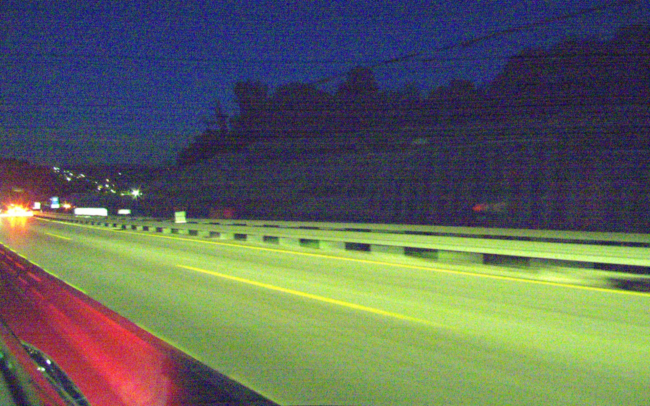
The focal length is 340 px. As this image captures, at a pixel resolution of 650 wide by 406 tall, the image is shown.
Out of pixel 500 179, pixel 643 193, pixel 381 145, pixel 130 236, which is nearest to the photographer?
pixel 130 236

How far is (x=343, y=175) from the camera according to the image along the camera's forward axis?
2624 inches

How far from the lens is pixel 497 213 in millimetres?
46776

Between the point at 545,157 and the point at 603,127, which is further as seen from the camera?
the point at 603,127

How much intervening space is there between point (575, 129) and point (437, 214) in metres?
26.9

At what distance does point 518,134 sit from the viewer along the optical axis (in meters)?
60.3

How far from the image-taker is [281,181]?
7762 centimetres

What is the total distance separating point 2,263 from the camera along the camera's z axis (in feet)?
27.4

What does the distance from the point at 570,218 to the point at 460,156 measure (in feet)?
53.5

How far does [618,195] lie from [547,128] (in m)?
22.4

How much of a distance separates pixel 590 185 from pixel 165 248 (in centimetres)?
4815

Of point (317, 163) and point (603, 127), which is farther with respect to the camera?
point (317, 163)

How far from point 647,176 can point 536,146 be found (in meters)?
11.5

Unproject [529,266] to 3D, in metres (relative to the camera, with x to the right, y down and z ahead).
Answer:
(4.71, 1.42, 7.60)

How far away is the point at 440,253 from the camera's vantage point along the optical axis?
956 centimetres

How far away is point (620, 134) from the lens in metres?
49.4

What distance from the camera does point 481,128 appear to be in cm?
6618

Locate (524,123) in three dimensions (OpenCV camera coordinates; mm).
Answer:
(37282, -13908, 61622)

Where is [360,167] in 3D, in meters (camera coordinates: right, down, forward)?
(7.65, -6.32, 63.25)

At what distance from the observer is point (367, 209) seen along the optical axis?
61.0 meters

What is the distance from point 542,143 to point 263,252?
152ft

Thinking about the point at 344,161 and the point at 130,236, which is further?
the point at 344,161

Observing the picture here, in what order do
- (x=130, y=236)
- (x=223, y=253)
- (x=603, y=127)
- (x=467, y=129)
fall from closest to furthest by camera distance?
(x=223, y=253)
(x=130, y=236)
(x=603, y=127)
(x=467, y=129)
